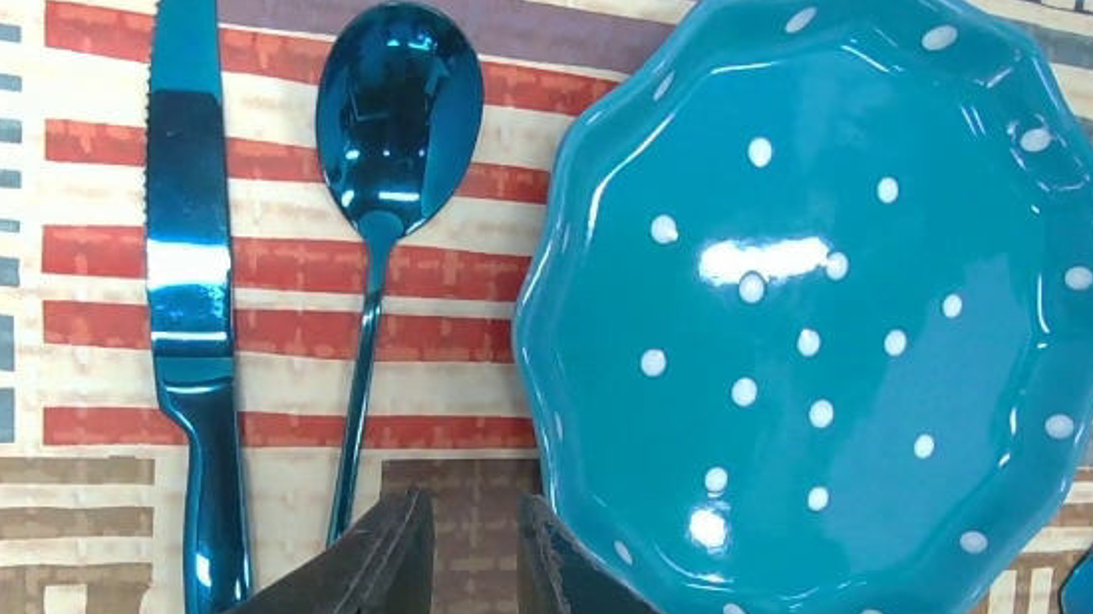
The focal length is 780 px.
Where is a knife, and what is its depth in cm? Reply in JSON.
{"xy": [187, 173], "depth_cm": 18.8}
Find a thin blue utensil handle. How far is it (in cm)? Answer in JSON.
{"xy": [199, 406], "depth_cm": 19.5}
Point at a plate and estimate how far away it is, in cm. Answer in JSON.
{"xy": [813, 332], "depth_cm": 23.4}
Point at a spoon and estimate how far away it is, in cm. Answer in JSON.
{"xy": [402, 88], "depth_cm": 17.6}
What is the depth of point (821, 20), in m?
0.212
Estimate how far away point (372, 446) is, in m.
0.211
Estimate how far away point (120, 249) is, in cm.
18.7
